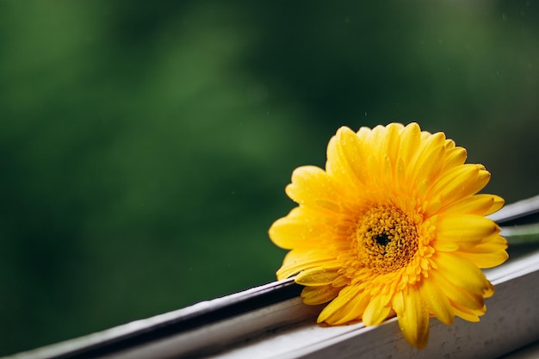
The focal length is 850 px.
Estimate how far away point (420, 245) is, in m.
0.365
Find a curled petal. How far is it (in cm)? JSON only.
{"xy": [412, 317], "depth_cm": 35.4}
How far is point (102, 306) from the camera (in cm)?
44.6
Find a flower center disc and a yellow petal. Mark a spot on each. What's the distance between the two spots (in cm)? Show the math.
Flower center disc: at (386, 238), depth ≈ 37.9 cm
Yellow petal: at (474, 205), depth ≈ 35.8 cm
Gap in the image plane ≈ 3.8 cm
Depth gap = 37.9 - 35.8 = 2.1 cm
Straight-line distance = sqrt(gap in the image plane^2 + depth gap^2) = sqrt(3.8^2 + 2.1^2) = 4.3 cm
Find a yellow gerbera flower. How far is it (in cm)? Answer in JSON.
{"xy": [392, 230], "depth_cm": 37.8}
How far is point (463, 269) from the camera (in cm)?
35.1
